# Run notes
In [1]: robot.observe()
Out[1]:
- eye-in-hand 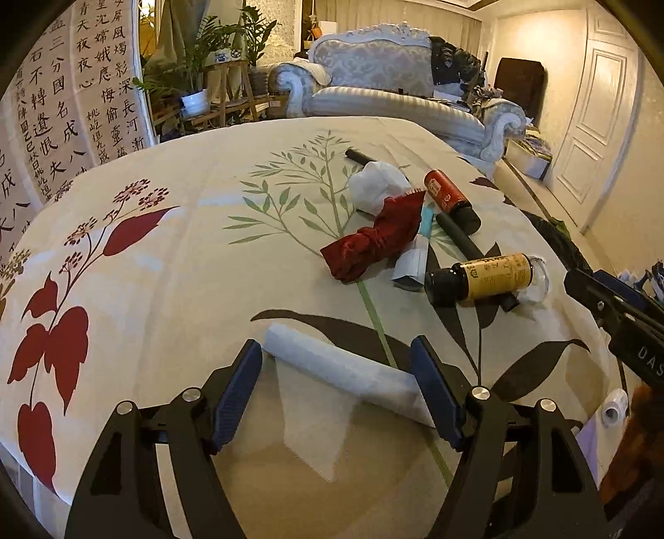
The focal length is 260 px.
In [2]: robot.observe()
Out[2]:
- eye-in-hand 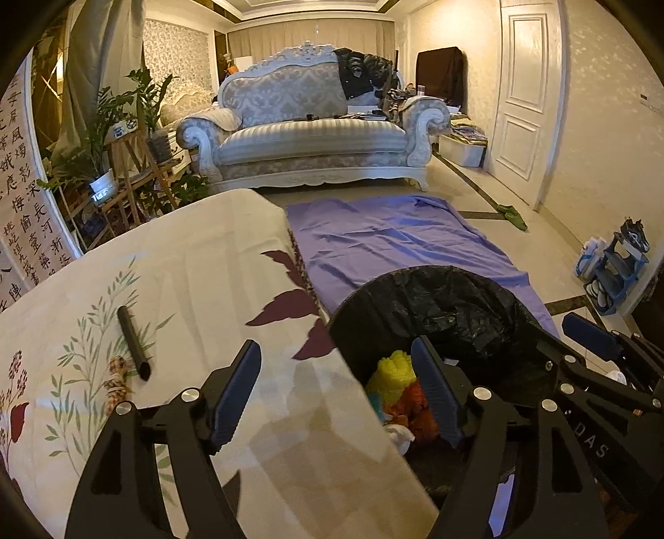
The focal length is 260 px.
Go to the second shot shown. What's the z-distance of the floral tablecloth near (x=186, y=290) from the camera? 20.0 cm
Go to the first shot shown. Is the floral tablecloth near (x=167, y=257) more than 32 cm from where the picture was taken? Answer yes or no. no
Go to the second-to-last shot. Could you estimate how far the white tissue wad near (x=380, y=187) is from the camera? 16.3 cm
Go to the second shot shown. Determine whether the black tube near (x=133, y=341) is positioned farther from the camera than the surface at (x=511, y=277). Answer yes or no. no
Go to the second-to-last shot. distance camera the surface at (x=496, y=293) 13.2 cm
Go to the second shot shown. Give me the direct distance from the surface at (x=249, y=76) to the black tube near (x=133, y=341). 243.7 cm
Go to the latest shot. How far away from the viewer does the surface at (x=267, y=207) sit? 30.9 cm
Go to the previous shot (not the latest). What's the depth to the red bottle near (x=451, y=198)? 19.0 cm
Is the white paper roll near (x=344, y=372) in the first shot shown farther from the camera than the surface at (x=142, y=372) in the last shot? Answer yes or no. no
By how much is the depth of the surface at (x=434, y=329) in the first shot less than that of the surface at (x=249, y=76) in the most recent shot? 149.0 cm
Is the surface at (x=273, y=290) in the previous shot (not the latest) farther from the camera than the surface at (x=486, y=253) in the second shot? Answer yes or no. no
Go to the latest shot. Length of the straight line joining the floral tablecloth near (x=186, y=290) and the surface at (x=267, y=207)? 15.6 cm
